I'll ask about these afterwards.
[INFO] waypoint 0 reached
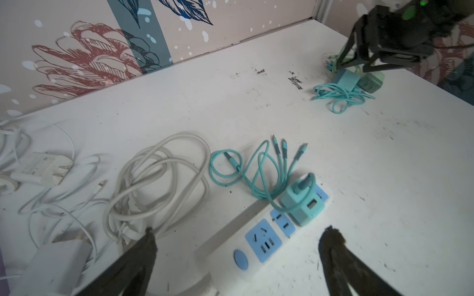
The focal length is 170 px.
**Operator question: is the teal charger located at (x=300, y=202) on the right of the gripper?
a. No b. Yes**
b.

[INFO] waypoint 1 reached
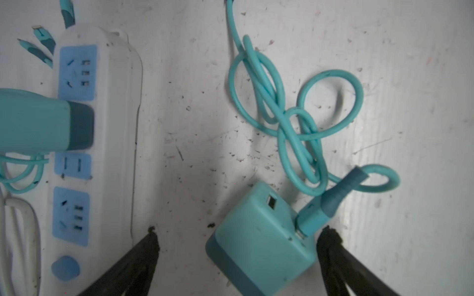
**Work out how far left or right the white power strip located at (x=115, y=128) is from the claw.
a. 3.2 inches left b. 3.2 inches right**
a.

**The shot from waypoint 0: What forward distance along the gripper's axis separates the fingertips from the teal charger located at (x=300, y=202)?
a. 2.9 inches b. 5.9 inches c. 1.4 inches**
a.

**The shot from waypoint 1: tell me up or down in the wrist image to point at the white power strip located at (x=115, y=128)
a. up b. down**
a.

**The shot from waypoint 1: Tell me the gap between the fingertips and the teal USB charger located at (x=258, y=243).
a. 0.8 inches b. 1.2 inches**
a.

